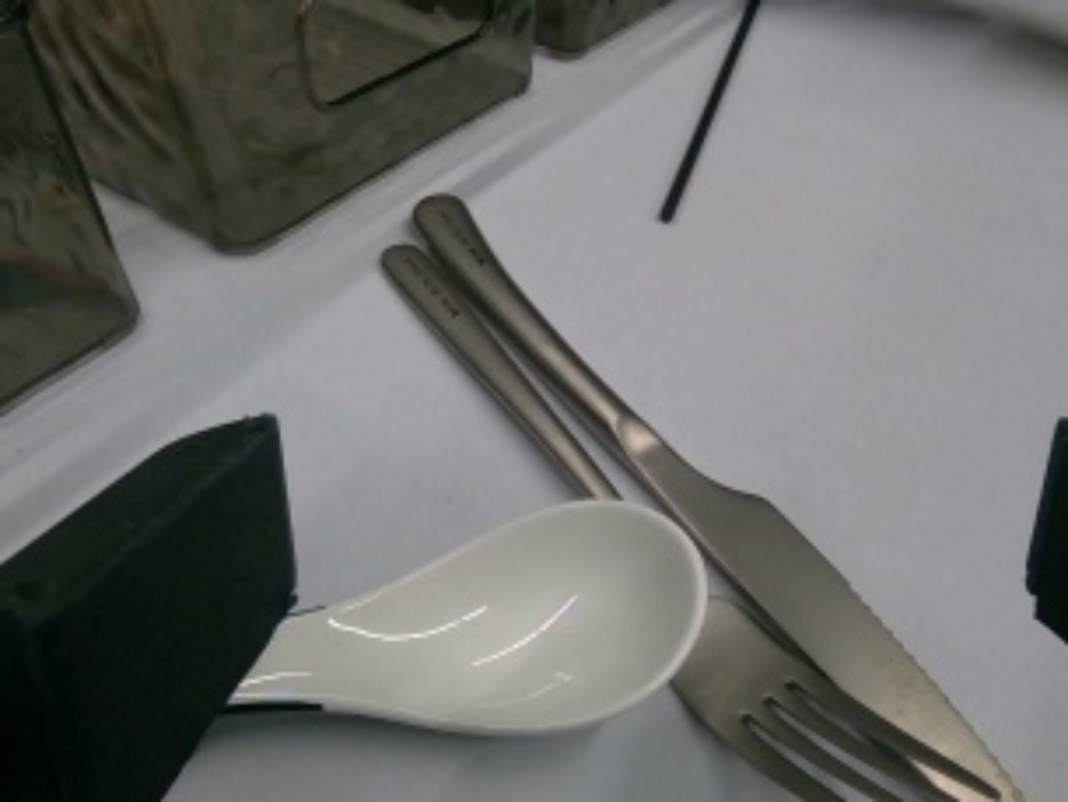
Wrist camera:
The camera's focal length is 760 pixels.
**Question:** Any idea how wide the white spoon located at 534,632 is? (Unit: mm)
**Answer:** 35

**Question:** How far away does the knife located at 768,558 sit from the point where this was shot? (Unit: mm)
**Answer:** 163

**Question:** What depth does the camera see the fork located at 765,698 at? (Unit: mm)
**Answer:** 142

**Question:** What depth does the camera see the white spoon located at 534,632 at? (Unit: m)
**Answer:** 0.139

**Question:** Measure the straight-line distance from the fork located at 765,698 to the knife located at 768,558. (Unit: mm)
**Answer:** 31

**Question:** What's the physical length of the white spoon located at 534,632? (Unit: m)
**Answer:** 0.071

